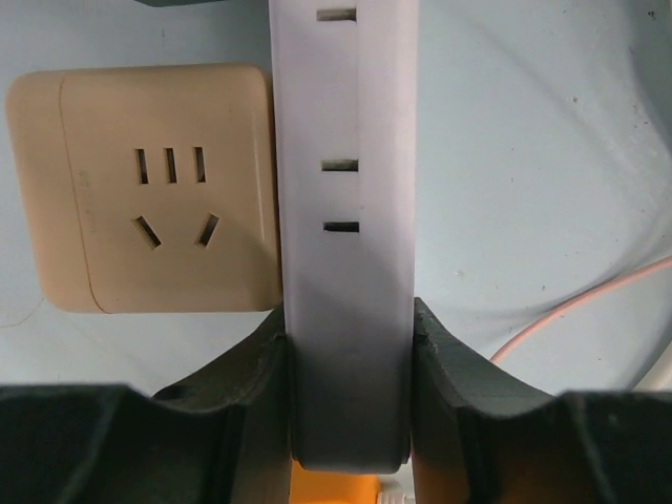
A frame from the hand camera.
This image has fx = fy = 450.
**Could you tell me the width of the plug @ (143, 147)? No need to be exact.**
0.05 m.

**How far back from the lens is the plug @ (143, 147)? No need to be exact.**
0.09 m.

